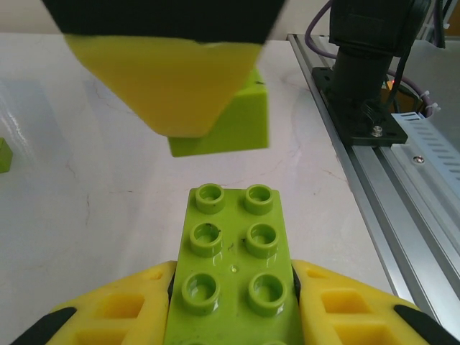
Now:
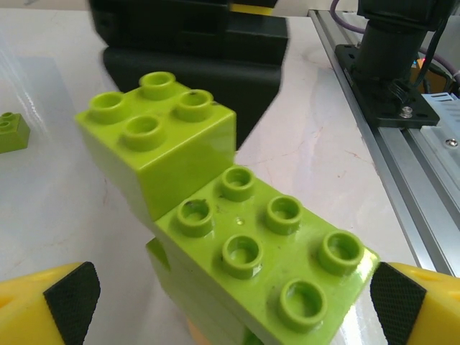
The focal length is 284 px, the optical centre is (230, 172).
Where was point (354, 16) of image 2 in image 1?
[328, 42]
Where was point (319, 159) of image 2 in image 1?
[296, 177]
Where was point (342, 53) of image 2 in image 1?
[318, 75]
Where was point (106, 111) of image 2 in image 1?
moved
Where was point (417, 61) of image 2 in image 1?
[386, 83]
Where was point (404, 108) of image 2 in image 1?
[375, 128]
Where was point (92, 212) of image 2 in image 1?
[75, 233]
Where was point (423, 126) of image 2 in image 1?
[393, 144]
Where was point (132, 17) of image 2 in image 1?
moved
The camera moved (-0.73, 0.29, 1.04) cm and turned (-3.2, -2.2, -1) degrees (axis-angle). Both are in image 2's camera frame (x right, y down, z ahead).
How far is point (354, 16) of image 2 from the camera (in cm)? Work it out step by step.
Match in image 1: (328, 42)
Lens distortion: small
Corrected for the turn = (328, 42) rotated by (3.2, 2.2, 1) degrees = (346, 22)
Disparity in x = 346 - 354 = -8 px, too small to triangulate
Depth by eye ~ 55.6 cm
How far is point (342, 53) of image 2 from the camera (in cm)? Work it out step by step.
Match in image 1: (318, 75)
Lens distortion: small
Corrected for the turn = (318, 75) rotated by (3.2, 2.2, 1) degrees = (334, 57)
Disparity in x = 334 - 342 = -8 px, too small to triangulate
Depth by eye ~ 39.9 cm
